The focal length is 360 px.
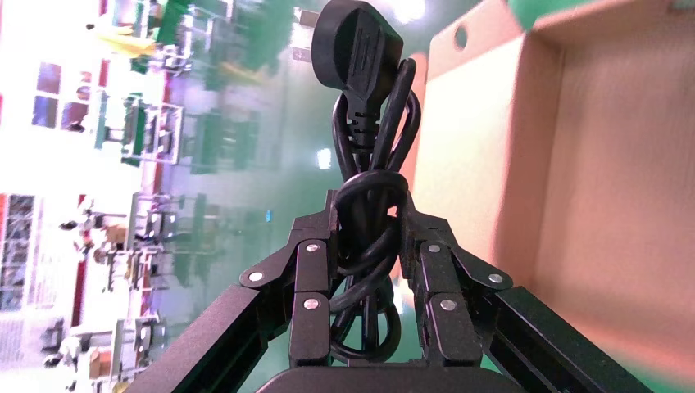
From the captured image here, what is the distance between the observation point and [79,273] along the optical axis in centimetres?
530.5

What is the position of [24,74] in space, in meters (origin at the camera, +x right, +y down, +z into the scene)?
(-4.485, -1.754, 4.896)

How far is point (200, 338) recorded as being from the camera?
8.6 centimetres

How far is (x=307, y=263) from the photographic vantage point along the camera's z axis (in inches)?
4.38

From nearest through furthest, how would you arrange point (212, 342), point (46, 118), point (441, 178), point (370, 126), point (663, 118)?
point (212, 342) → point (370, 126) → point (663, 118) → point (441, 178) → point (46, 118)

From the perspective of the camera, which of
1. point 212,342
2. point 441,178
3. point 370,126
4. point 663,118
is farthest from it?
point 441,178

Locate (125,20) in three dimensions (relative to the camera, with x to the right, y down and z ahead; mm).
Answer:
(-2972, -2415, 4712)

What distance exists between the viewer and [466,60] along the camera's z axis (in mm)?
398

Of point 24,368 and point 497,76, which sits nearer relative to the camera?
point 497,76

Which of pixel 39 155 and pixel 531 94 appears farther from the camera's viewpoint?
pixel 39 155

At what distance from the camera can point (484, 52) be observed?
1.221 feet

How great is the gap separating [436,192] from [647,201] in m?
0.201

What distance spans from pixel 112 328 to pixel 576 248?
6.749 metres

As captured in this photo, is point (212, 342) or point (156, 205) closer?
point (212, 342)

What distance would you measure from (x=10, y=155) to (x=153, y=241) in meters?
2.174

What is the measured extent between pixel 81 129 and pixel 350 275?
6585mm

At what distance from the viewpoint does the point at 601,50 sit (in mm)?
301

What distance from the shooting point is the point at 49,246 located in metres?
5.146

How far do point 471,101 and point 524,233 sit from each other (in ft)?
0.503

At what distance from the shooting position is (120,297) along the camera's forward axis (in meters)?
5.563

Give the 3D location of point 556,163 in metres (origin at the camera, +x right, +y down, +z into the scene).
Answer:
(0.190, -0.034, 0.324)

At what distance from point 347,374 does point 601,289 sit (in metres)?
0.303

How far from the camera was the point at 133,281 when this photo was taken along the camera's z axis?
221.81 inches
